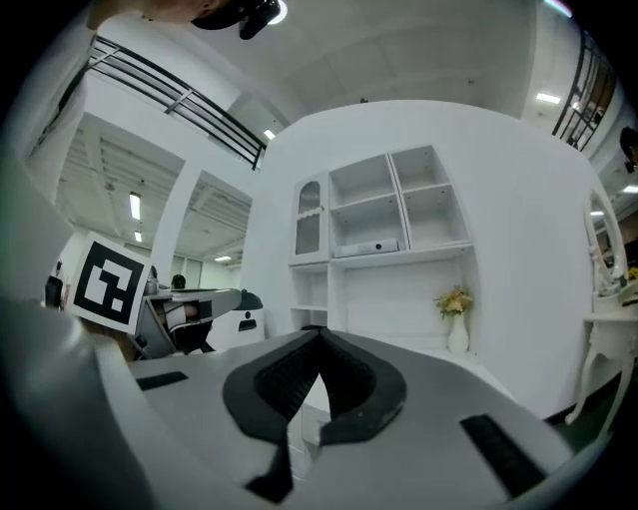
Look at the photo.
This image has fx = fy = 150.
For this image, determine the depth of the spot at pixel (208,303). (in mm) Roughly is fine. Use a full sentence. Judging by eye, the spot at pixel (208,303) is 144 mm from the camera.
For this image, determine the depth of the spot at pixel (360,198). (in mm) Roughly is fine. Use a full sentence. Judging by eye, the spot at pixel (360,198) is 1074 mm from the camera.
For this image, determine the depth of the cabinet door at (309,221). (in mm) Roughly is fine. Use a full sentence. Judging by eye, the cabinet door at (309,221) is 953 mm from the camera.
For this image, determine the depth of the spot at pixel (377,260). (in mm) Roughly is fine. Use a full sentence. Judging by eye, the spot at pixel (377,260) is 762 mm from the camera.
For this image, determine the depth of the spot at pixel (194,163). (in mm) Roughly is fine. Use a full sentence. Judging by eye, the spot at pixel (194,163) is 1269 mm from the camera.
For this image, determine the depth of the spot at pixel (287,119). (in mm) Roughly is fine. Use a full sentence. Judging by eye, the spot at pixel (287,119) is 2938 mm from the camera.
